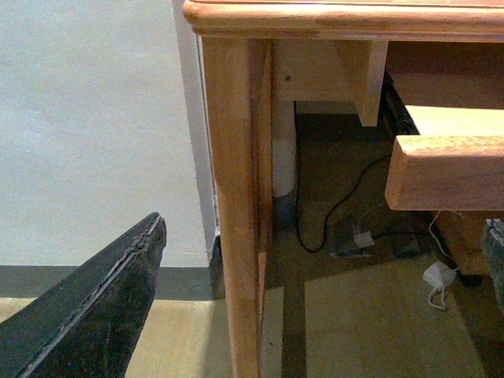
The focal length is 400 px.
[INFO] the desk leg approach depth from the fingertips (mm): 237
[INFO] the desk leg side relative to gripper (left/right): left
